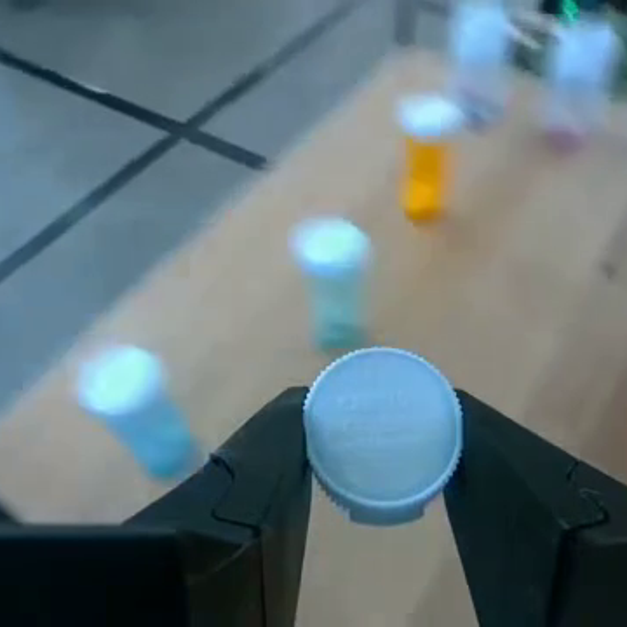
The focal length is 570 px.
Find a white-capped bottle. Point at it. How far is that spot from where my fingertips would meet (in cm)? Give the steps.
Where the fingertips would meet: at (385, 416), depth ≈ 11.0 cm
White-capped bottle: at (380, 434), depth ≈ 9.1 cm
Ahead = object depth - fingertip depth = 9.1 - 11.0 = -1.9 cm
Right of the fingertips ≈ -0.3 cm
Down from the fingertips ≈ 0.0 cm
Straight-line distance = √(ahead² + right² + down²) = √((-1.9)² + (-0.3)² + 0.0²) = 1.9 cm
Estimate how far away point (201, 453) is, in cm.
23.5
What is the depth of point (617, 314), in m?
0.441
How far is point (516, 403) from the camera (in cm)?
24.1
